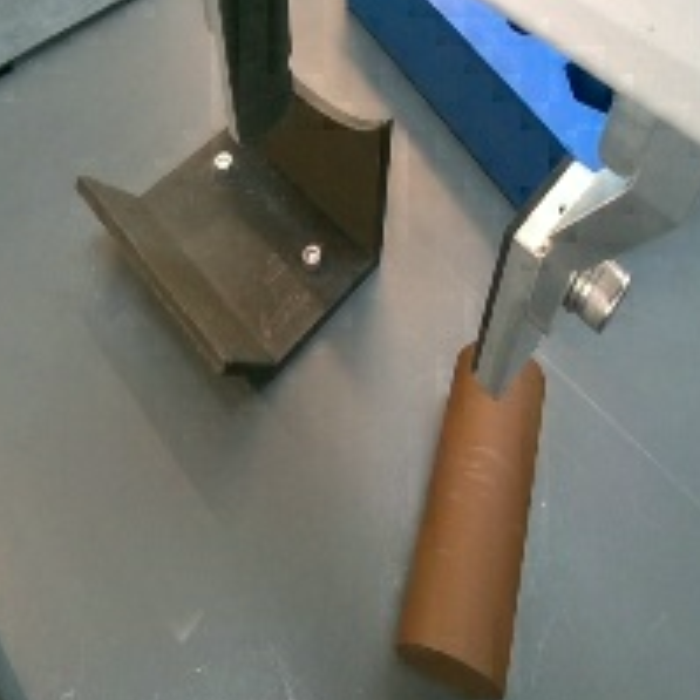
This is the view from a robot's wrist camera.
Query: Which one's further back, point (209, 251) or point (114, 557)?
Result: point (209, 251)
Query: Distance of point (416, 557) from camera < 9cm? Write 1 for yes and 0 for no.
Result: 0
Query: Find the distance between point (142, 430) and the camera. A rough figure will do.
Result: 26cm
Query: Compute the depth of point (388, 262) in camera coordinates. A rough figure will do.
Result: 30cm
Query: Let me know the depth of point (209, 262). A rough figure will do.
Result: 29cm
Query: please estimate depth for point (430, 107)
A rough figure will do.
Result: 36cm
